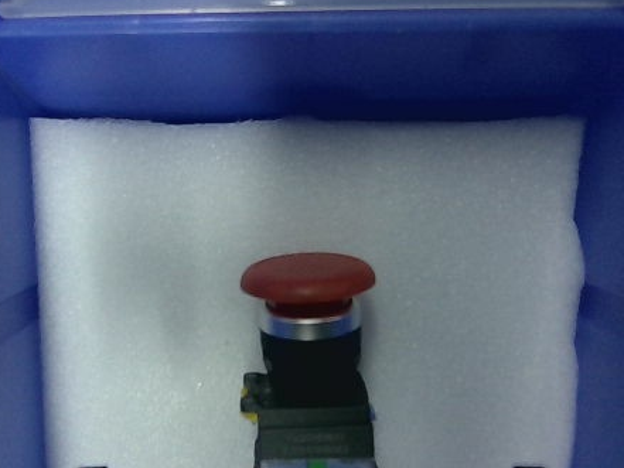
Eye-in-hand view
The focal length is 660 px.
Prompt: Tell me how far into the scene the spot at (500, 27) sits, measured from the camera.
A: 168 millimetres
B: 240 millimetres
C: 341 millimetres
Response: A

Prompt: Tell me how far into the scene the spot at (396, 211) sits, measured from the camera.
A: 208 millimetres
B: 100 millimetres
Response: A

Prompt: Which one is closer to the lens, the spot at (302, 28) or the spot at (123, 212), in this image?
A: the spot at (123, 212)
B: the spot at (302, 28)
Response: B

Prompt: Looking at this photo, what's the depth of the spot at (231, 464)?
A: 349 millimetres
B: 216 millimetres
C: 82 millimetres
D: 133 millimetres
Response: B

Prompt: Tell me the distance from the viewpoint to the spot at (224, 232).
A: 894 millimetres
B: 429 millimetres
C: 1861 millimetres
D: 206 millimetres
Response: D

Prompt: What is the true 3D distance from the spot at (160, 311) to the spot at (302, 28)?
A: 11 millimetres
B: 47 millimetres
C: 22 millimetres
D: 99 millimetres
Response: D

